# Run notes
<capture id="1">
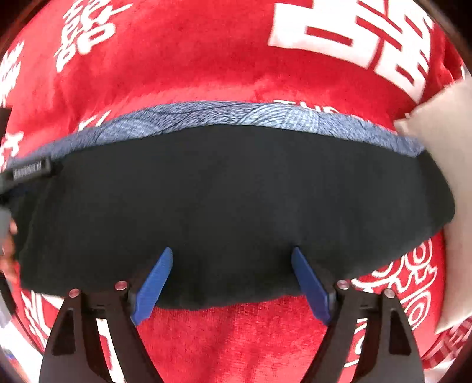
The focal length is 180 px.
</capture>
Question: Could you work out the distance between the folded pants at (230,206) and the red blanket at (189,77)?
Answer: 20.4 centimetres

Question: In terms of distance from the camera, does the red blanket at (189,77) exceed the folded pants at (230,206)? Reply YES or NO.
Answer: YES

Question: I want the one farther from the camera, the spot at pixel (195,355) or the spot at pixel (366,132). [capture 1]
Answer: The spot at pixel (366,132)

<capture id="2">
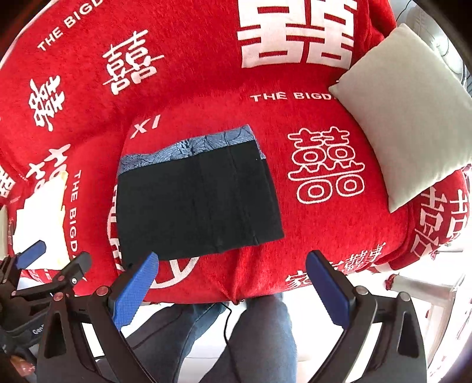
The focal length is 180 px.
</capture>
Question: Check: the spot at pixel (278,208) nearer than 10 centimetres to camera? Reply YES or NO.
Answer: NO

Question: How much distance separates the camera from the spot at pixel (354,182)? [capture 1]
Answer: 13.1 centimetres

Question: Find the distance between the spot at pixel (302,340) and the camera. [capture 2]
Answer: 69.4 centimetres

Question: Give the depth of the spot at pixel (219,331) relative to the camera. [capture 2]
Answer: 73.2 centimetres

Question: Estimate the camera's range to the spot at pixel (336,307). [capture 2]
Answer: 6.7 centimetres

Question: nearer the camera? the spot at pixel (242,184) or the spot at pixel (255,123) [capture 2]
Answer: The spot at pixel (242,184)

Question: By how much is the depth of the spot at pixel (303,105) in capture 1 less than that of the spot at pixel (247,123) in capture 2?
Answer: 18.9 centimetres

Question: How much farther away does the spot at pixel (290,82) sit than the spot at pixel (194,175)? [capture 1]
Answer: 7.8 centimetres

